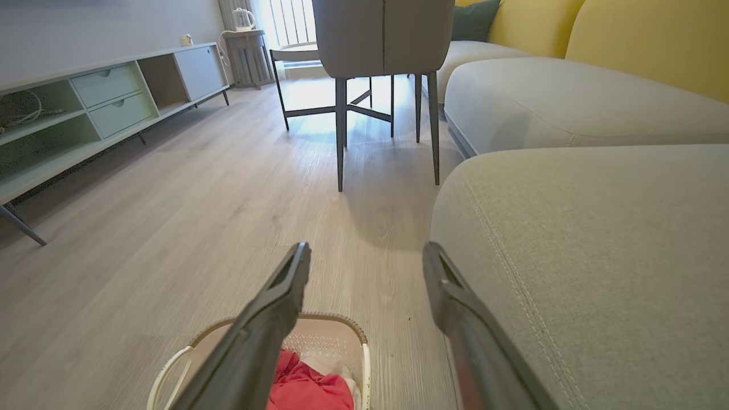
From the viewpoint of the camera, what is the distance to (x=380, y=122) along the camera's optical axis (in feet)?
5.929

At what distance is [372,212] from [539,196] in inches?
25.64

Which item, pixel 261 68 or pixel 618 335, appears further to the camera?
pixel 261 68

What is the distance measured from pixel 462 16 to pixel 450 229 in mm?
2423

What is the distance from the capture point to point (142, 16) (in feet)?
6.832

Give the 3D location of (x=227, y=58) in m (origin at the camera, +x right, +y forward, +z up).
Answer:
(-1.444, 2.963, 1.534)

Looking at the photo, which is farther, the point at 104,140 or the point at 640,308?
the point at 104,140

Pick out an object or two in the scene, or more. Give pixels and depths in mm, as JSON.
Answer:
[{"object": "basket", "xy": [334, 333], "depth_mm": 463}]

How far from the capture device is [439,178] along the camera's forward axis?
3.598 feet

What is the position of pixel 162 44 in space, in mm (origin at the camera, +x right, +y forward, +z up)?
(-1653, 2256, 1306)

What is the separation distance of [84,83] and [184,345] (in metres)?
1.510

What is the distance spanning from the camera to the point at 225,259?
84.1 cm

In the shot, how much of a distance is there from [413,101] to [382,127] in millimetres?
519

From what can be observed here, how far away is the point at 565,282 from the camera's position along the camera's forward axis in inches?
9.80

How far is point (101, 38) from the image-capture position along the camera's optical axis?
5.746ft

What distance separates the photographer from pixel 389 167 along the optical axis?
125.5 centimetres

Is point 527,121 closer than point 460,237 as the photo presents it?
No

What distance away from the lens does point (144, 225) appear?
104.8 cm
